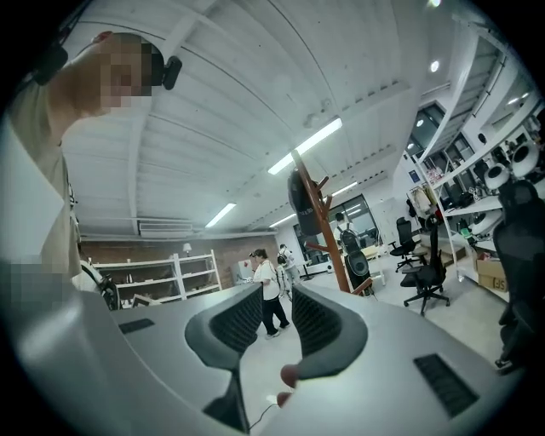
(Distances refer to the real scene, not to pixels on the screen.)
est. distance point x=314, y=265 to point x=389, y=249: 305 centimetres
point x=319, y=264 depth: 524 centimetres
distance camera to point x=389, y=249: 353 centimetres
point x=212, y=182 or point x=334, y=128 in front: Point x=334, y=128
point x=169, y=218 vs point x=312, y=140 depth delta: 131 centimetres
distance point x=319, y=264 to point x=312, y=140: 498 centimetres
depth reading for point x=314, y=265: 541 centimetres
